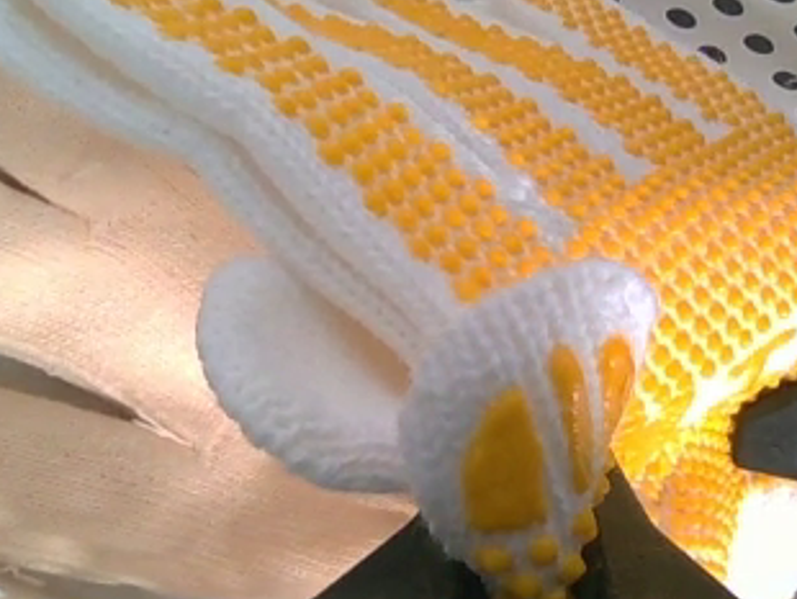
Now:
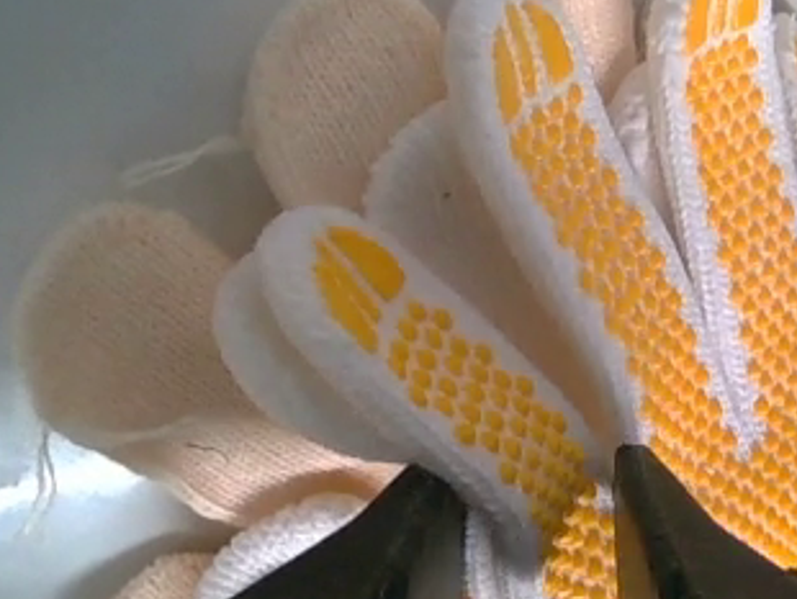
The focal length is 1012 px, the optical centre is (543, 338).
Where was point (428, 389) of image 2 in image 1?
moved
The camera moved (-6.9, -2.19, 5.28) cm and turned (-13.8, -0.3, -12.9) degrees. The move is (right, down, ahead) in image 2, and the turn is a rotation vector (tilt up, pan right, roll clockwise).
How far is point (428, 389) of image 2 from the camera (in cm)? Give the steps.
Match in image 1: it moved, so can't triangulate
Depth ≈ 12.9 cm
